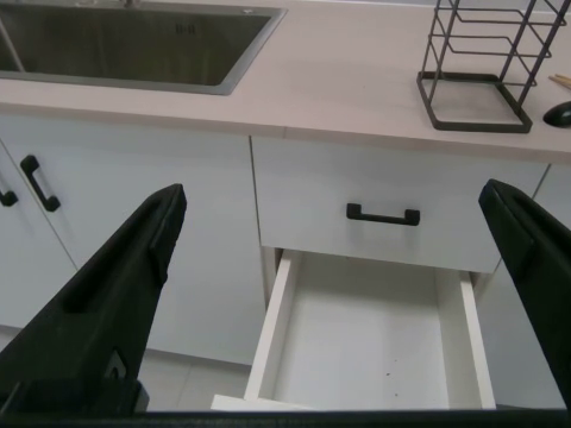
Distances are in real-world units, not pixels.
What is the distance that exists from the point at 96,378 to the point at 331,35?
78.9 centimetres

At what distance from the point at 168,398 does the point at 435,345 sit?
0.669m

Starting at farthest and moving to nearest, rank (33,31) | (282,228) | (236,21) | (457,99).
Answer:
(33,31), (236,21), (282,228), (457,99)

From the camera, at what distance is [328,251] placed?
2.062 feet

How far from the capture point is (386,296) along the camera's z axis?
0.775 m

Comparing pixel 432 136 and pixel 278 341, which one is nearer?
pixel 432 136

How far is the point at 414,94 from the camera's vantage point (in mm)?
548

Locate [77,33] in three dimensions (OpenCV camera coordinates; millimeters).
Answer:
(-486, -423, 949)

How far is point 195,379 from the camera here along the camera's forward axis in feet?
3.292

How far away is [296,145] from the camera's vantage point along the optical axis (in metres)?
0.512

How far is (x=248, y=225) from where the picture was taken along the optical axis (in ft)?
2.048

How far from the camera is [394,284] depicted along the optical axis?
2.611ft

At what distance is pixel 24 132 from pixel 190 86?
255 mm

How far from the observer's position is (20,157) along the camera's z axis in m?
0.628

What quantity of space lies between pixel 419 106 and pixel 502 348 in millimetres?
507

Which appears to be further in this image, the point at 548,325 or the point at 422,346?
the point at 422,346

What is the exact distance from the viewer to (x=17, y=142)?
60.9cm

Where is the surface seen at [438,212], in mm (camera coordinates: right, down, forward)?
(216, -2, 539)

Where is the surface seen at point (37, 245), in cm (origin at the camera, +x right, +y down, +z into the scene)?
(-47.3, 6.1, 77.0)

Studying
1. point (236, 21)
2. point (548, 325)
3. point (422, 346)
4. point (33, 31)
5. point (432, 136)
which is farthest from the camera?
point (33, 31)

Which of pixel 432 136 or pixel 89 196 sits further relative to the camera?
pixel 89 196

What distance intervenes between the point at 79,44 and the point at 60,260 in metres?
0.531

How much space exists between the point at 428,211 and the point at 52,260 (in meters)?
0.717
